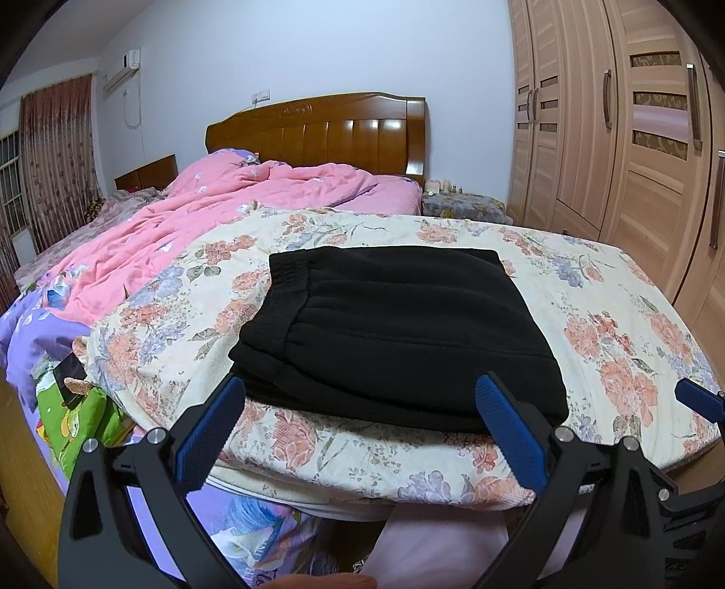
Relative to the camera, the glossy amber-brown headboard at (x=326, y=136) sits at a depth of 166.5 centimetres.
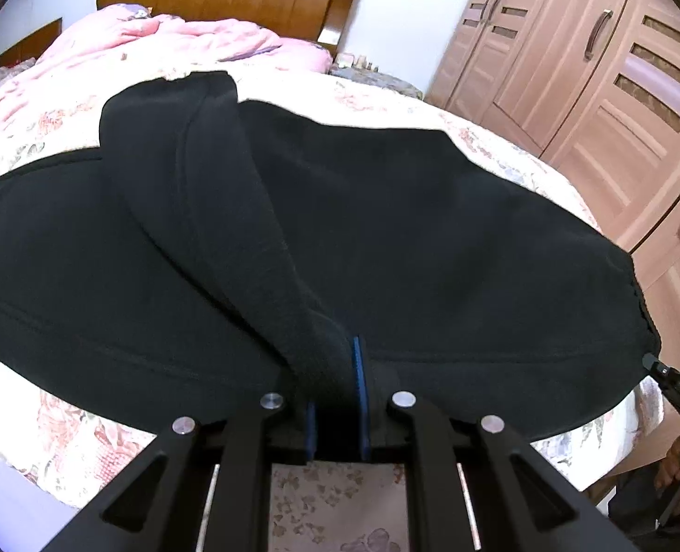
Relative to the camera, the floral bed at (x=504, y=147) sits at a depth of 44.4 centimetres.
